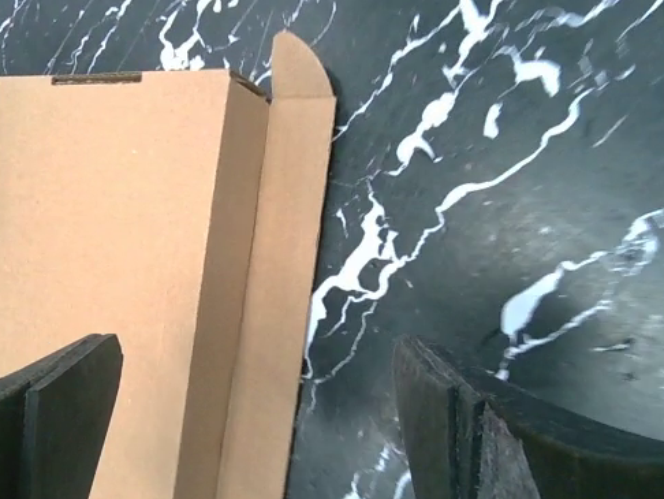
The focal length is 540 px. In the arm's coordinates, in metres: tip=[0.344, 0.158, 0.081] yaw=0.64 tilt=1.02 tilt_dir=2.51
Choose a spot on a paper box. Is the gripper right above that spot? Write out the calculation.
Paper box: pixel (104, 293)
Where the gripper would land: (331, 338)
Gap right in the image ≈ -0.084 m
Gap up in the image ≈ 0.018 m
Image right, in the arm's axes = (cos(yaw), sin(yaw)) = (cos(0.64), sin(0.64)) = (0.802, 0.597)
Image up, in the arm's axes = (-sin(yaw), cos(yaw)) = (-0.597, 0.802)
Move = gap right · image right + gap up · image up = -0.084 · (0.802, 0.597) + 0.018 · (-0.597, 0.802) = (-0.078, -0.036) m
Target = tip + move = (0.344, 0.158) + (-0.078, -0.036) = (0.266, 0.122) m
Length of the move = √((-0.078)² + (-0.036)²) = 0.086 m
Lined up (within 0.02 m)? 0.086 ≥ 0.02, so no
